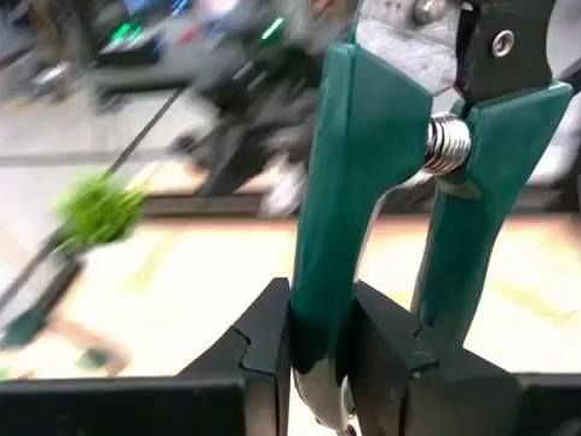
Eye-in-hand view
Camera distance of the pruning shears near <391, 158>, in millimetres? I'd say 75 mm.
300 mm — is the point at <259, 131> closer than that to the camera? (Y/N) N
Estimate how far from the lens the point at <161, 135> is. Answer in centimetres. Roughly 295.2 cm from the viewpoint.
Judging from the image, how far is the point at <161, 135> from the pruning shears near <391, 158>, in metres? Best guess: 3.111 m.
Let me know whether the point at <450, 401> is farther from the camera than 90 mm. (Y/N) N
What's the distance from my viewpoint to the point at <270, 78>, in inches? 17.0 in from the camera.
